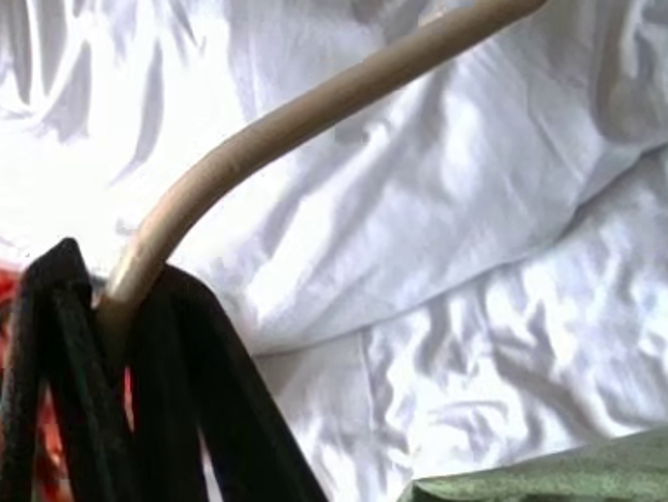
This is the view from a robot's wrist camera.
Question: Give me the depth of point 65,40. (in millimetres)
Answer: The camera is 878 millimetres from point 65,40.

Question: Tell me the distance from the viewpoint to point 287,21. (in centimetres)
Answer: Somewhere near 85.7 centimetres.

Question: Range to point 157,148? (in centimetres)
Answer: Its depth is about 88.8 centimetres.

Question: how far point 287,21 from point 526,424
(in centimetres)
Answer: Around 34.0 centimetres, point to point.

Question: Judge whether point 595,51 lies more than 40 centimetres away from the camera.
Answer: yes

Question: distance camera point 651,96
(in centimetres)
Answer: Its depth is about 93.0 centimetres.

